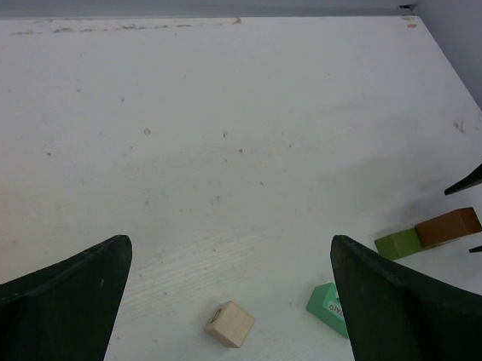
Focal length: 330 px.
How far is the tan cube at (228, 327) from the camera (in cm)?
29.7
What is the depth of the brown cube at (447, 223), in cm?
36.7
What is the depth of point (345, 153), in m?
0.463
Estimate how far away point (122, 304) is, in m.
0.292
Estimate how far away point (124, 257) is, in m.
0.141
